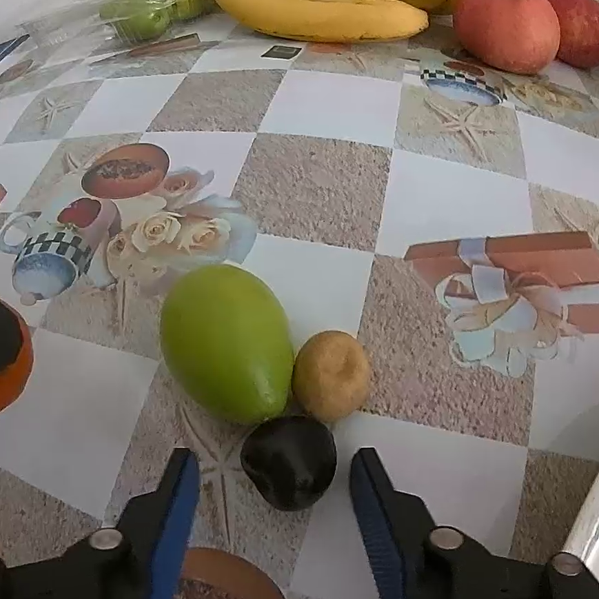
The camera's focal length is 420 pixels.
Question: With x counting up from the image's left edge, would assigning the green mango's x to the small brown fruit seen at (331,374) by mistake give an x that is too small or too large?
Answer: Too small

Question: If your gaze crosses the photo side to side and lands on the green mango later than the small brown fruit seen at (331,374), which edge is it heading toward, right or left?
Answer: Left

